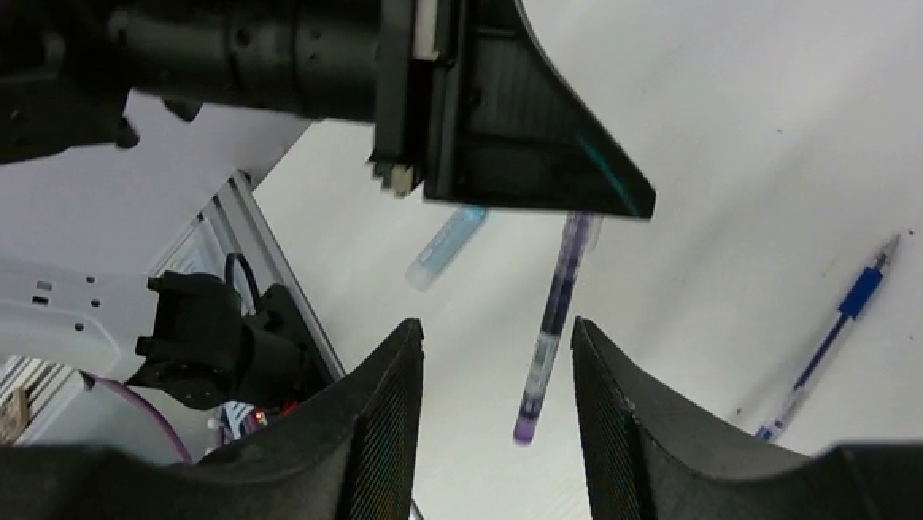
[request] Taking error as where the robot ended minus where it should be, in image x increasing rightward: if it should be at the purple-ended pen at [577, 223] but ended at the blue pen at [869, 279], is the error positive or negative?
1: positive
2: negative
[reply] 1
[request] Suppose the blue pen at [869, 279] moved straight down the image without any sideways drift. Would it end up in the right half of the frame?
1: yes
2: no
[reply] 1
